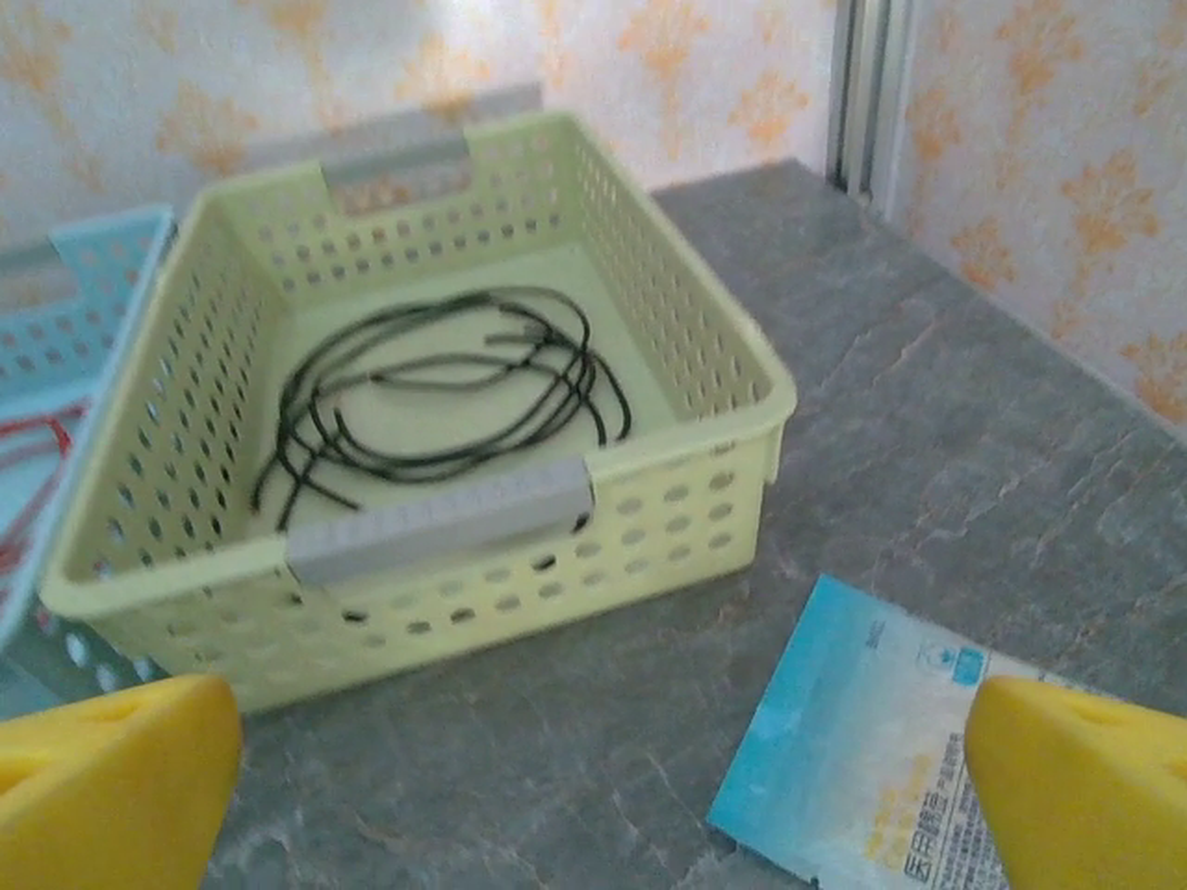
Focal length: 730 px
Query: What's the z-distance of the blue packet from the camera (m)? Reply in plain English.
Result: The z-distance from the camera to the blue packet is 0.203 meters.
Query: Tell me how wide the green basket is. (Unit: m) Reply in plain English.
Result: The real width of the green basket is roughly 0.211 meters.
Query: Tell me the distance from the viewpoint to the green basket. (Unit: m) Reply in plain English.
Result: The green basket sits 0.229 meters from the camera.
